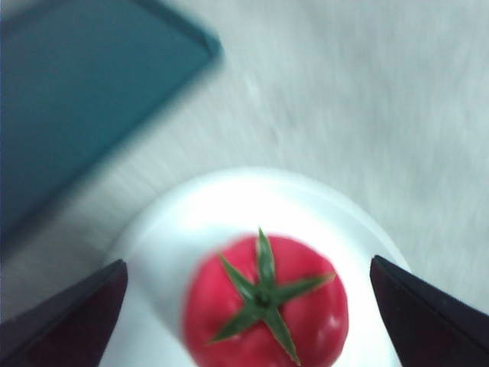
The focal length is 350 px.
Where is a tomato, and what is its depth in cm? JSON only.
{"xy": [315, 316], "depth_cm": 14.9}
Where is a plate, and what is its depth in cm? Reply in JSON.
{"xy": [219, 206], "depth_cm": 23.2}
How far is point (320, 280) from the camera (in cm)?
15.1
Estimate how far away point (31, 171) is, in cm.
22.7
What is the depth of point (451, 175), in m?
0.283
